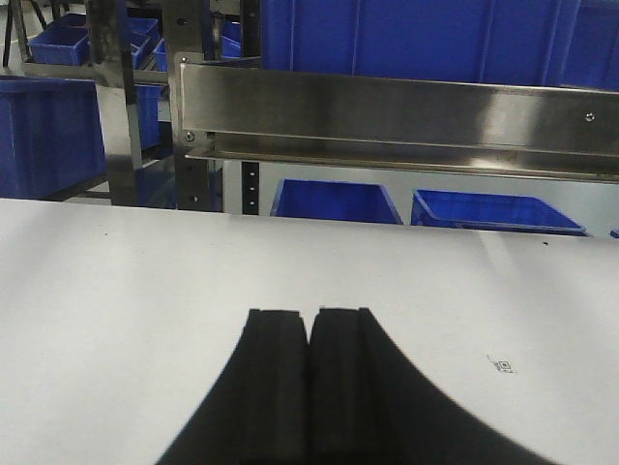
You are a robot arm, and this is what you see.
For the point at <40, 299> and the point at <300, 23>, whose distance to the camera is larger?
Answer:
The point at <300, 23>.
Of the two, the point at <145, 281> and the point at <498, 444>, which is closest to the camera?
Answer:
The point at <498, 444>.
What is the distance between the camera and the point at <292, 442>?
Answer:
About 7.1 cm.
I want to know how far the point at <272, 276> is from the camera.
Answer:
About 46.8 cm.
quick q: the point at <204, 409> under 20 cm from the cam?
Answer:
Yes.
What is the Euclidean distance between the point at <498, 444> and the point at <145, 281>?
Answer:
About 42.4 cm.
